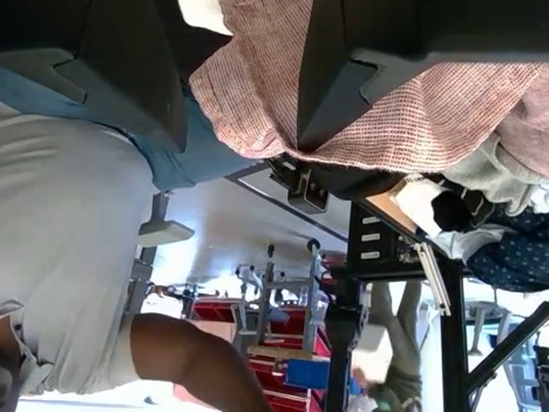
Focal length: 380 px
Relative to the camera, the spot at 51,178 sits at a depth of fifty-four centimetres.
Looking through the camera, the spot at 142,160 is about sixty-six centimetres away.
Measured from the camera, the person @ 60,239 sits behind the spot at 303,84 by forty-four centimetres.
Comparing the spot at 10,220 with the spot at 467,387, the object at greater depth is the spot at 467,387.
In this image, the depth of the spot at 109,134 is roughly sixty-two centimetres.
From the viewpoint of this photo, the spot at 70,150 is fifty-seven centimetres away.
